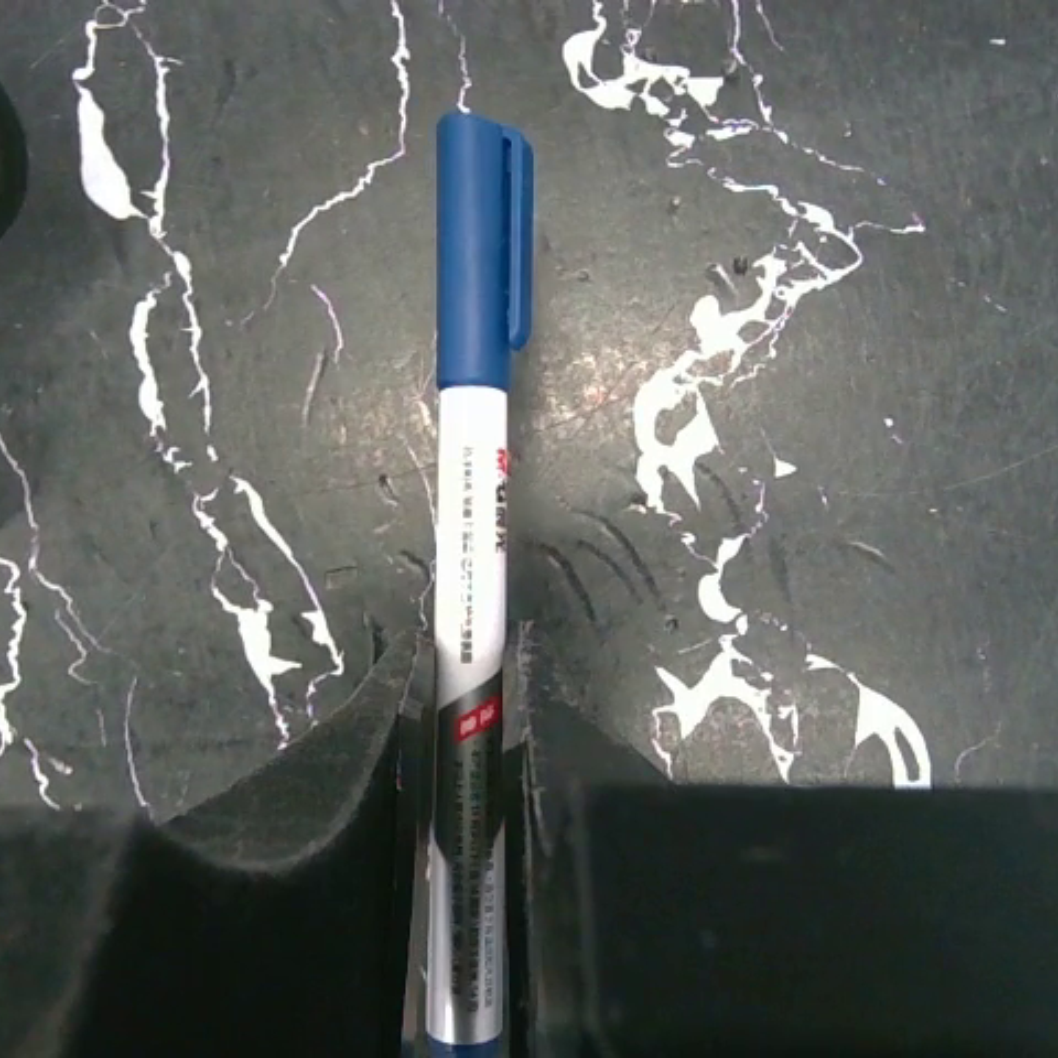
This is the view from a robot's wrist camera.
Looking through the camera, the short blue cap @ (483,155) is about 14.0cm away.
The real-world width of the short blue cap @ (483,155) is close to 1.4cm.
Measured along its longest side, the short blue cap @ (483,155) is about 3.9cm.
